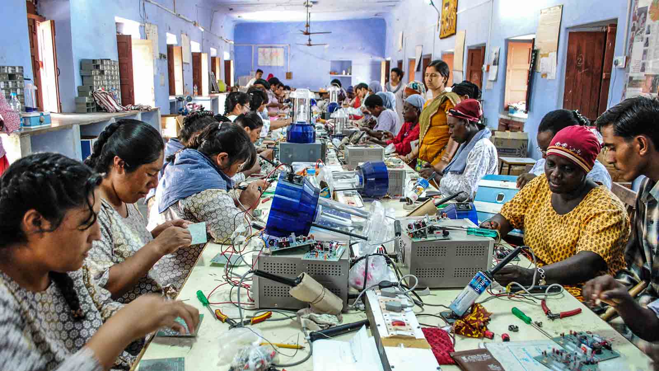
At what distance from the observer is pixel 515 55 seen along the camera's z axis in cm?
650

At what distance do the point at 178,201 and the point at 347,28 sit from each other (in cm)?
1598

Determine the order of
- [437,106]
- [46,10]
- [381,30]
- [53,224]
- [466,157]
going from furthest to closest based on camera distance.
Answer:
[381,30]
[46,10]
[437,106]
[466,157]
[53,224]

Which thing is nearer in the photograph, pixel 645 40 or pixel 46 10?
pixel 645 40

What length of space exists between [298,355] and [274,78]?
1084 centimetres

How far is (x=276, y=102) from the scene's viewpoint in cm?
1016

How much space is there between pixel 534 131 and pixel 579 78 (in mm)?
817

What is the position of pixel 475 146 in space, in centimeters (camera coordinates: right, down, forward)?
(104, -28, 336)

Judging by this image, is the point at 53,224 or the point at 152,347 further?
the point at 152,347

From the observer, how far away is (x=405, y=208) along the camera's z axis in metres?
2.80

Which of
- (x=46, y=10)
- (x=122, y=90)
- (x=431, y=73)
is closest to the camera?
(x=431, y=73)

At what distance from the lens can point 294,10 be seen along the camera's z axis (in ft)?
46.5

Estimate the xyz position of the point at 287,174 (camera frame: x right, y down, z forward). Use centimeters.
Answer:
(-16, -4, 180)

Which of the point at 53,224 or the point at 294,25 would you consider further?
the point at 294,25

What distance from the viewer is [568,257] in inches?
78.1

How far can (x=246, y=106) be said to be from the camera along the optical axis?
5.67 meters

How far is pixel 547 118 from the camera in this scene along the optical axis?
294 centimetres

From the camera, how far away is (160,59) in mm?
9367

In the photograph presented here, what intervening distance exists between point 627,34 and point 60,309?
429 cm

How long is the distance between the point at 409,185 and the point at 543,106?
9.16 feet

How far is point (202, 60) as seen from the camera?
12.3 metres

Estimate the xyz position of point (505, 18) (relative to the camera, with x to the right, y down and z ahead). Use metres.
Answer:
(2.40, -2.26, 6.36)

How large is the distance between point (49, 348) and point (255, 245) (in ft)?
3.47
